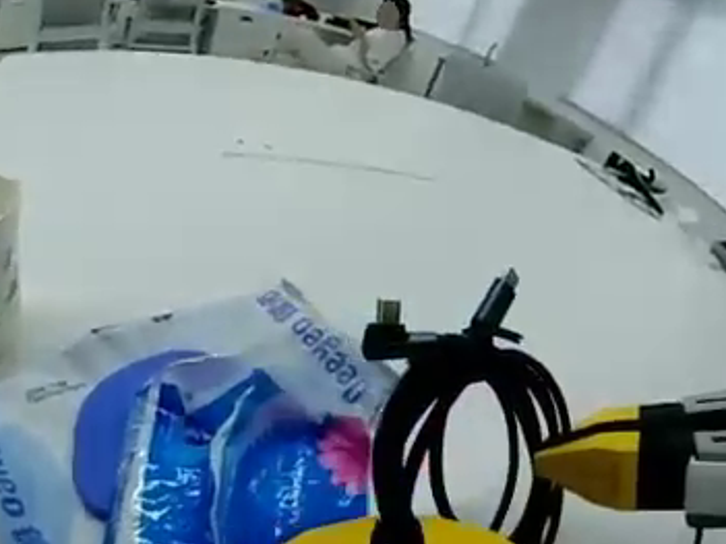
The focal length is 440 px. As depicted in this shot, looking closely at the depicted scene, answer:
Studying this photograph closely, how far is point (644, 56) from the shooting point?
2.08m

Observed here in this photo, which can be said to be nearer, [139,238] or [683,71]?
[139,238]

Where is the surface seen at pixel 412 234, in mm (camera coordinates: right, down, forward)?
(49, -38, 436)

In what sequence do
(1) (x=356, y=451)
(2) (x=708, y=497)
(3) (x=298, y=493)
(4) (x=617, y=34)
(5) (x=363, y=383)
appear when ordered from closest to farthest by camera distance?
(2) (x=708, y=497) < (3) (x=298, y=493) < (1) (x=356, y=451) < (5) (x=363, y=383) < (4) (x=617, y=34)

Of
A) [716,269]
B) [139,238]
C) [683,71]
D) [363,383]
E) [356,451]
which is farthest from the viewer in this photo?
[683,71]

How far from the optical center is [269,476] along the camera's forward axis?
16.2 cm

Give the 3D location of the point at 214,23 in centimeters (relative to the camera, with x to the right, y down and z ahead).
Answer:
(-103.7, -172.6, 254.7)

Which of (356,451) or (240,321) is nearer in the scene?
(356,451)

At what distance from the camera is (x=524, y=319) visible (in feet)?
1.23

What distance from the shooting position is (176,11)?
2394mm

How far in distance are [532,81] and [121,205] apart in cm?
314.1

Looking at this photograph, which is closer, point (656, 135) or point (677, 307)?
point (677, 307)

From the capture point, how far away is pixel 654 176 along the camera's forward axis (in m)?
1.44

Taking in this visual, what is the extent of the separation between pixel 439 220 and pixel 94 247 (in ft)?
1.16

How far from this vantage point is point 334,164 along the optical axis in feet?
1.73

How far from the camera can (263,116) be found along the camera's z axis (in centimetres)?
60.4

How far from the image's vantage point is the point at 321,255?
1.151 feet

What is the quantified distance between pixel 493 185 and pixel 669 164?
208.3cm

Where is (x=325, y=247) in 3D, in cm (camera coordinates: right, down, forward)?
(-3.1, -2.1, 36.2)

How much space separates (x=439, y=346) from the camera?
130 millimetres

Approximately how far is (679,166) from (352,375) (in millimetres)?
2596

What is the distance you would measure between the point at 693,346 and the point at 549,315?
31.2 centimetres

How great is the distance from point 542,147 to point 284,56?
2.21 m
